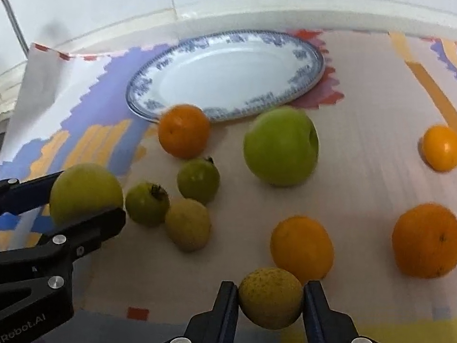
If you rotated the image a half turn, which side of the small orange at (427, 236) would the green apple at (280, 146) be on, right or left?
Right.
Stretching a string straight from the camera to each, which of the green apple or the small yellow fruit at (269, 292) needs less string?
The small yellow fruit.
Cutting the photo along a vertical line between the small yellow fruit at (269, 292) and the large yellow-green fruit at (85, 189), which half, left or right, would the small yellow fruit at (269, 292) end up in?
Right.
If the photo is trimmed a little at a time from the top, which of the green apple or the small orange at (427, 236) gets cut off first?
The green apple.
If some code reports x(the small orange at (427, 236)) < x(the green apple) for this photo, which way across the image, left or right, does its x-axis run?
Left.
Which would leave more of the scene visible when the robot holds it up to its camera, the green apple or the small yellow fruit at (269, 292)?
The small yellow fruit.
